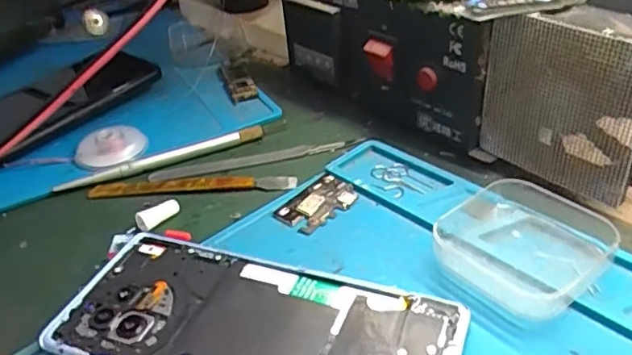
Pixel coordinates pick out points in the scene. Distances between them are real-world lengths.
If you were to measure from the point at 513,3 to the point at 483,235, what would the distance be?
10.8cm

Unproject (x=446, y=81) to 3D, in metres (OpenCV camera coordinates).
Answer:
(0.069, -0.051, 0.305)

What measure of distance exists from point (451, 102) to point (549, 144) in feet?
0.180

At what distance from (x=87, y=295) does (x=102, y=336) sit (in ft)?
0.085

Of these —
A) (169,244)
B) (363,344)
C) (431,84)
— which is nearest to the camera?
(363,344)

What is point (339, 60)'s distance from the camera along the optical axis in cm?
35.9

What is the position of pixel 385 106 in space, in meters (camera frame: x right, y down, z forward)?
(0.043, -0.044, 0.354)

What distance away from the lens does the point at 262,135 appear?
36.8cm

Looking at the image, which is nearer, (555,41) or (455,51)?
(555,41)

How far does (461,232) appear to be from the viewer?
10.54 inches

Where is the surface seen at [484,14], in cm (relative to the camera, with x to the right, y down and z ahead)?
(7.7, -7.5, 26.2)

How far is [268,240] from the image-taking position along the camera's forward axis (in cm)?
28.5

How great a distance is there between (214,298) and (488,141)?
0.166 meters

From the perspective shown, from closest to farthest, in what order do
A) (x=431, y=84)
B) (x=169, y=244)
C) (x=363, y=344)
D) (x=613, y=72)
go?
(x=363, y=344), (x=613, y=72), (x=169, y=244), (x=431, y=84)

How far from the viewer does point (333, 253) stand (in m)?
0.275

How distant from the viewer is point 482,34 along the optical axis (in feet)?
0.911

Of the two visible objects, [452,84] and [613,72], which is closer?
[613,72]

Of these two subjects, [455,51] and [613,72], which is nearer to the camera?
[613,72]

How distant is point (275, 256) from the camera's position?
0.271 m

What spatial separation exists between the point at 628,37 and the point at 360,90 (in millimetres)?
163

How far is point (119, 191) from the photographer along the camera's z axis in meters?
0.334

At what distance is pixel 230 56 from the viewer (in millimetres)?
452
